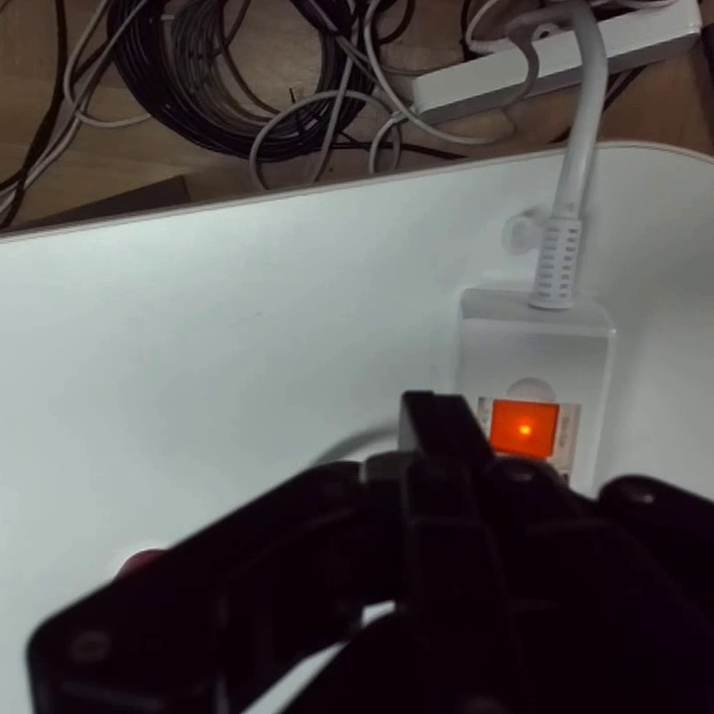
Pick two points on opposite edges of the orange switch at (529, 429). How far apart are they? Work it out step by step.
True size ≈ 2.1 cm
Edges: (491, 426), (555, 432)
Apparent size = √((555 - 491)² + (432 - 426)²) = 64 px
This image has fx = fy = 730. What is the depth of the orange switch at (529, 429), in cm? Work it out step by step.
Depth = focal length · true size / apparent size = 730 · 2.1 / 64 = 24.0 cm
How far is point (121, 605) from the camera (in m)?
0.092
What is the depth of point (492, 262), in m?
0.264
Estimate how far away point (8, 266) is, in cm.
30.0
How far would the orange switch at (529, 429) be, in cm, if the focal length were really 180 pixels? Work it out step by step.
Depth = focal length · true size / apparent size = 180 · 2.1 / 64 = 5.9 cm
